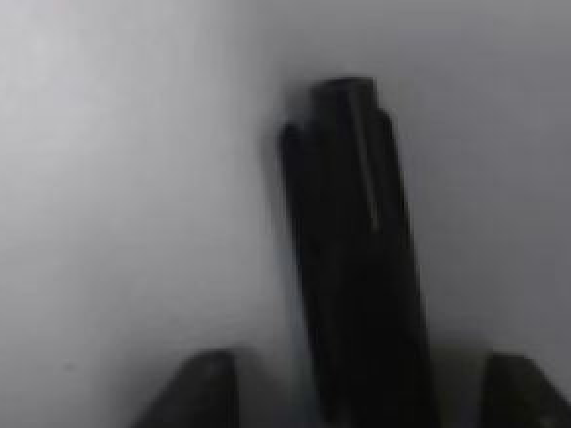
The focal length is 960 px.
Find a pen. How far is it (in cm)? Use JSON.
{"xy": [342, 167], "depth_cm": 10.4}
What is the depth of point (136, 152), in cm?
10.9
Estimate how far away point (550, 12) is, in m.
0.11
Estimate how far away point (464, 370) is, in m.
0.12
